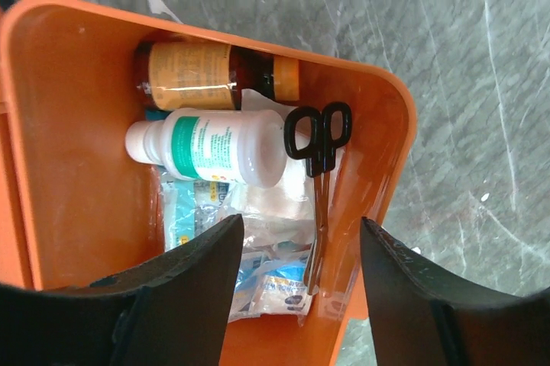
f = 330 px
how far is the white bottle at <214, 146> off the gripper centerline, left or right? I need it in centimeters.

4.9 centimeters to the left.

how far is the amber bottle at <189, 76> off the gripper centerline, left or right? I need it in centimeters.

7.0 centimeters to the left.

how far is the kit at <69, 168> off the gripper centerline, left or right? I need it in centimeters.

11.8 centimeters to the left.

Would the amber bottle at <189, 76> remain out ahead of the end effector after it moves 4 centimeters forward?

Yes.

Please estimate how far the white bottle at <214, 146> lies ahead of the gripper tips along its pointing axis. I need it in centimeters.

Approximately 4.9 centimeters.

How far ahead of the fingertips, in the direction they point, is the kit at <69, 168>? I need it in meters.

Approximately 0.028 meters.

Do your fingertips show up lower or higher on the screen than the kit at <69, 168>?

Lower.

